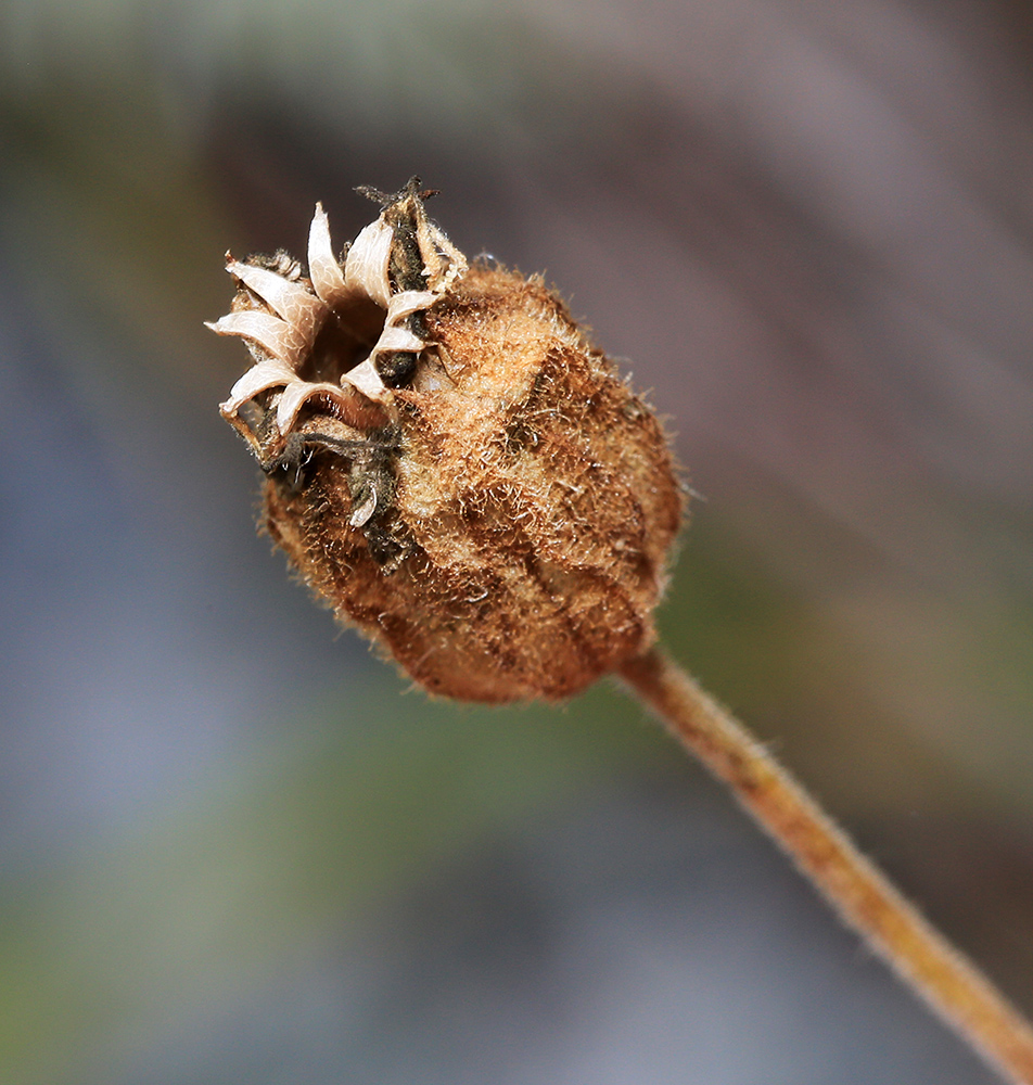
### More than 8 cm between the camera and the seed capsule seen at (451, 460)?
No

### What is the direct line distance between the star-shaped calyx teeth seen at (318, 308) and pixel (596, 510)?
1.0 cm

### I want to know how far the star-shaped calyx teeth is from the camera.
3.8 cm

